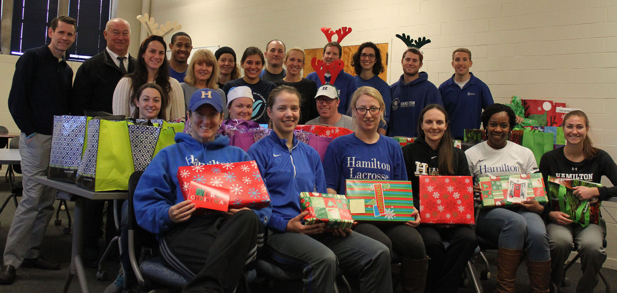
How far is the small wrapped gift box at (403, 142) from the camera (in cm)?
342.6
